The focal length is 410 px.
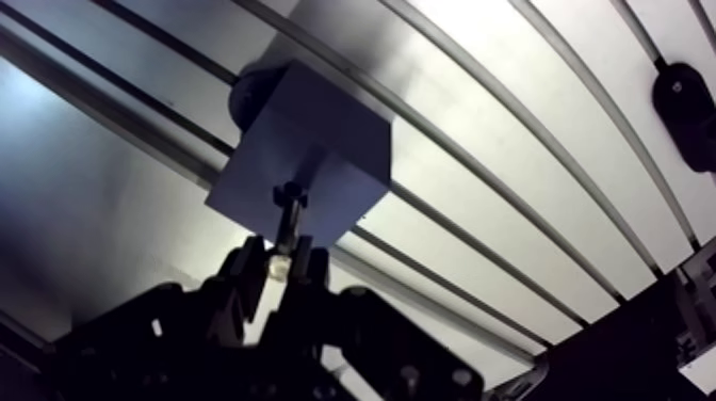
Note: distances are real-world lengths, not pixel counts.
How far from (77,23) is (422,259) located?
32.3 cm

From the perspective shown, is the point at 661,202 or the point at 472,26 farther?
the point at 661,202

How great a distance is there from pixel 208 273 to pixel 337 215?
7.47 inches

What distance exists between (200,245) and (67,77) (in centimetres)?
18.0

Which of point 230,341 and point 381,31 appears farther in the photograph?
point 381,31

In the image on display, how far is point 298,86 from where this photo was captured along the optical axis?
0.690 feet

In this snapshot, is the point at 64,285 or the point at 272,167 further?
the point at 64,285

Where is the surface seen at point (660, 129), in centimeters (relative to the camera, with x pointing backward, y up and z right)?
(-23.3, 6.0, 22.5)

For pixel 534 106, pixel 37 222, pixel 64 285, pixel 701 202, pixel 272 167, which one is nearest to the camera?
pixel 272 167

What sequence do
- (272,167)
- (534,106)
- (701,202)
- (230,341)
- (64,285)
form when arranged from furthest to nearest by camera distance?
(64,285), (701,202), (534,106), (272,167), (230,341)

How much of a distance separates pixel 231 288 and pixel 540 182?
0.232 m

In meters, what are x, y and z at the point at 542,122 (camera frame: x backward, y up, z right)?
(-0.243, 0.059, 0.124)

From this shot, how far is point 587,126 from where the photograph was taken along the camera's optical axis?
241 mm

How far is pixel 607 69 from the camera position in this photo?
8.42 inches

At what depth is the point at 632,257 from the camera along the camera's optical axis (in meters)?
0.314

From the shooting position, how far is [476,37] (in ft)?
0.703

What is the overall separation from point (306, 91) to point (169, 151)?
13.6 centimetres

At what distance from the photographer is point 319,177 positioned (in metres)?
0.201

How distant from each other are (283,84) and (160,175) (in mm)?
139

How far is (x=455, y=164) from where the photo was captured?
271 mm

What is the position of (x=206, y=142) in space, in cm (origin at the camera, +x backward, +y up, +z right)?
(-27.7, 5.0, -10.6)

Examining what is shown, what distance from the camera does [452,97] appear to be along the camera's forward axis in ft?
0.788

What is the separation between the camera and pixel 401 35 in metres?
0.218
